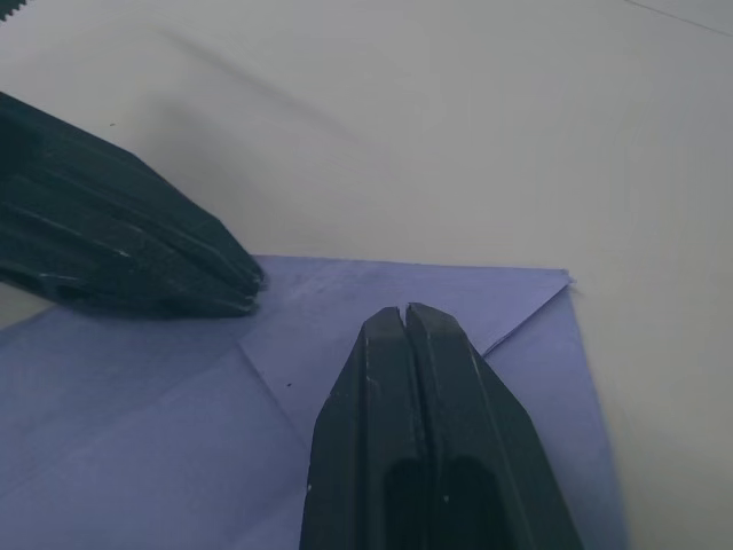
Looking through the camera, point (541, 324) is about 3.9 in away.
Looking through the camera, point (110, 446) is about 3.5 in away.
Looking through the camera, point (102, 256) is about 3.4 in away.
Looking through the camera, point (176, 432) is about 3.5 in away.
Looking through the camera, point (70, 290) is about 3.5 in away.
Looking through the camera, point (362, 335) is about 3.1 in away.
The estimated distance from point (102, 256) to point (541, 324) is 3.6 in.
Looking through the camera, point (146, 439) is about 3.5 in away.
